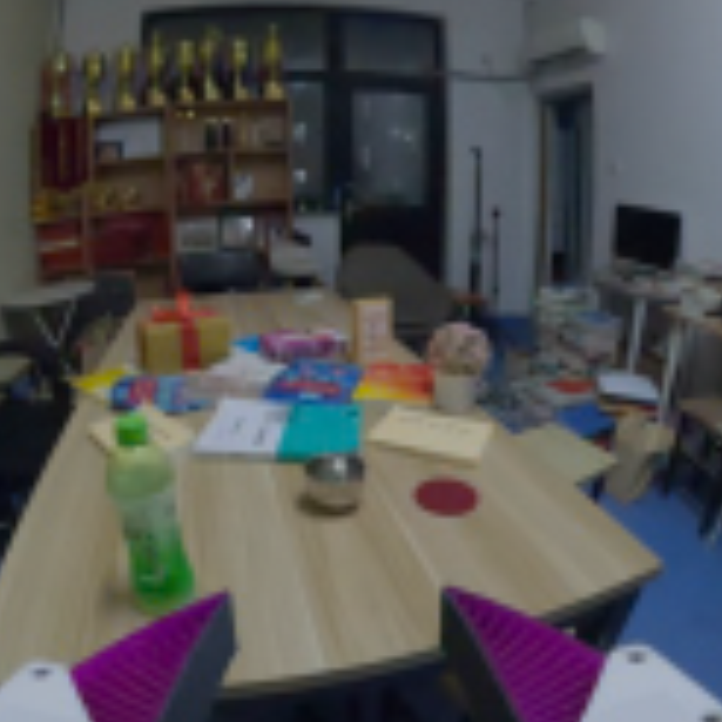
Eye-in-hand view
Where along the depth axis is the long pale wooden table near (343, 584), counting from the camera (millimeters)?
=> Estimated at 509 millimeters.
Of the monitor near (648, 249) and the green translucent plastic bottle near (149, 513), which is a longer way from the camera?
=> It's the monitor.
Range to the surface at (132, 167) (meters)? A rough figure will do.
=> Roughly 3.03 meters from the viewpoint.
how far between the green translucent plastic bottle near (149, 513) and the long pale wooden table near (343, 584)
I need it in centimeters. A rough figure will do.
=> ~23 centimeters
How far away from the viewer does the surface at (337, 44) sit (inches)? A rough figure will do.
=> Close to 128 inches.
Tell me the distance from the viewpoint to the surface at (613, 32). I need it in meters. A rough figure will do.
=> The depth is 2.42 meters.
